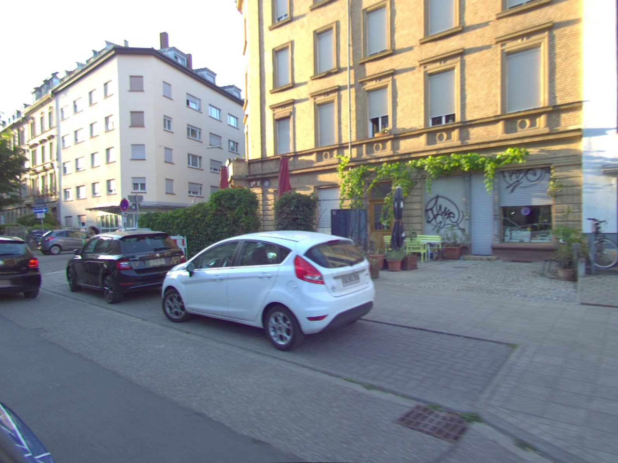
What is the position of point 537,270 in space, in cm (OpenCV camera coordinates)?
(643, 106, 1070)

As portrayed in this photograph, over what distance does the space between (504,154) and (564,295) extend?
297 inches

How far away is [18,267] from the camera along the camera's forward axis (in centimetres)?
805

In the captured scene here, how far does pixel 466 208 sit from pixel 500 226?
4.45ft

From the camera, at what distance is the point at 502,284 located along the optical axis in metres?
8.67

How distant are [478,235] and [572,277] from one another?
570 centimetres

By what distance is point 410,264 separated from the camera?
1141cm

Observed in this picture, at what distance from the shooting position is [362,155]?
17.5 metres

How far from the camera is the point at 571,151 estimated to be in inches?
483

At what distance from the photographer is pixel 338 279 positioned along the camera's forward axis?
4860mm

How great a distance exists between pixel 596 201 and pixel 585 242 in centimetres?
319

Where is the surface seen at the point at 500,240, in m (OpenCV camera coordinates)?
(6.93, 0.33, 13.80)

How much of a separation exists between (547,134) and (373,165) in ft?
22.1

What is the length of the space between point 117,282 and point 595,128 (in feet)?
45.7

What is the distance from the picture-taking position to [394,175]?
1634cm

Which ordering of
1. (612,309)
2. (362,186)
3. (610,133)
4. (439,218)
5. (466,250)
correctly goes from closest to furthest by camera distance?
1. (612,309)
2. (610,133)
3. (466,250)
4. (439,218)
5. (362,186)

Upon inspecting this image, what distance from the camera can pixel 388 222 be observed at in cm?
1551

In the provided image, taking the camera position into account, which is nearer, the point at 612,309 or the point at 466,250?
the point at 612,309

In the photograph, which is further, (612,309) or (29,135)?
(29,135)

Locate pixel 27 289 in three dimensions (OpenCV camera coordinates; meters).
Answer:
(-5.79, 1.16, 8.06)

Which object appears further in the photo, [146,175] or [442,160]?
[146,175]

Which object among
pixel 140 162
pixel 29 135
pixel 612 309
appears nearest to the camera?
pixel 612 309

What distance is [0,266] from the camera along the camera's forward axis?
7760mm
